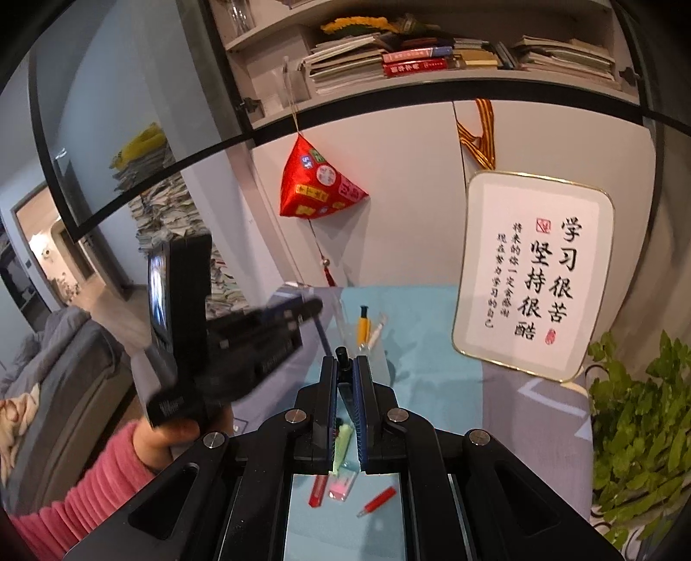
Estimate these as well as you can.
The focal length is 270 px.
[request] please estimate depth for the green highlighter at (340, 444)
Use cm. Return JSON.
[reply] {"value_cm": 28.0}
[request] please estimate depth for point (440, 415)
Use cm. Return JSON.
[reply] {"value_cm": 28.4}
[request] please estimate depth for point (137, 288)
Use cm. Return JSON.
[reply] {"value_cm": 255.7}
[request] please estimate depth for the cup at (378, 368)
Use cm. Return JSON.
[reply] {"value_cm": 29.3}
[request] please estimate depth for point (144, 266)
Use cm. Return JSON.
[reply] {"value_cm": 215.2}
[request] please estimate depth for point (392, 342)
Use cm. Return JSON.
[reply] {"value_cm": 39.5}
